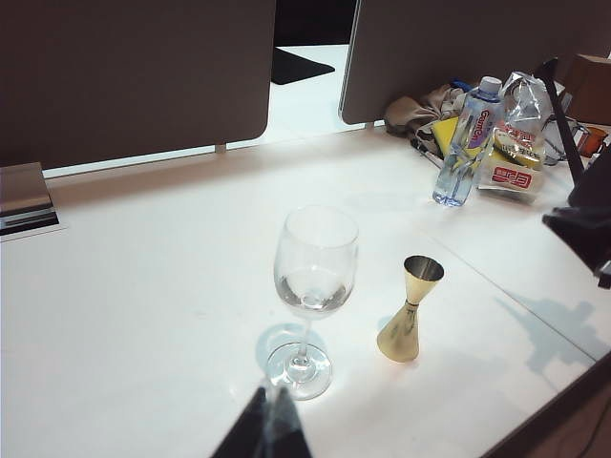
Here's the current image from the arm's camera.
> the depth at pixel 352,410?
46.2 centimeters
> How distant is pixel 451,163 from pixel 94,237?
61.0 centimeters
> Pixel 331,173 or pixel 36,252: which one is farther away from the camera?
pixel 331,173
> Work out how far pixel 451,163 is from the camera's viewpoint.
79.6 centimeters
